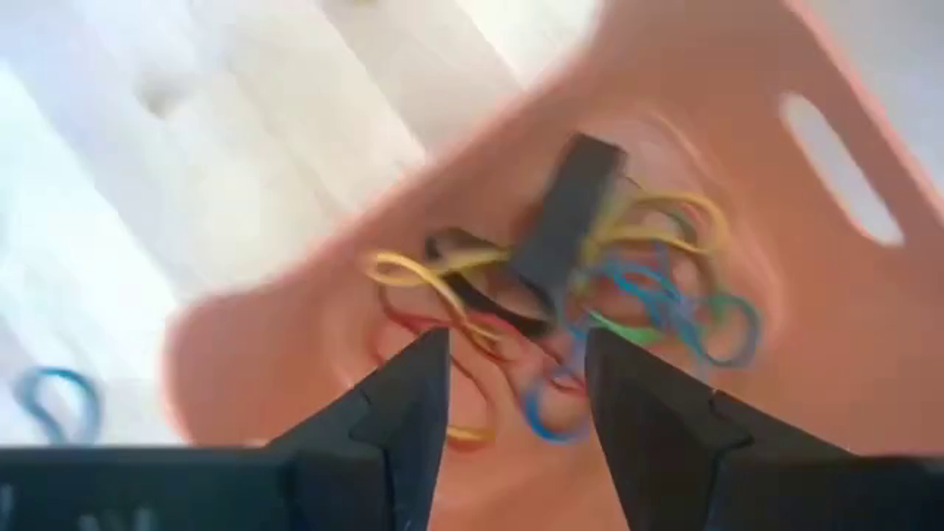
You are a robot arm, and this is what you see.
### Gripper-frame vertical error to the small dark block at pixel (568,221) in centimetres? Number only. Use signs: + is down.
-0.9

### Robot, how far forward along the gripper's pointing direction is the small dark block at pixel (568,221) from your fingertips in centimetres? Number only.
6.7

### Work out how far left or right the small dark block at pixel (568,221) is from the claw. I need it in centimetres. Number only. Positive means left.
-2.3

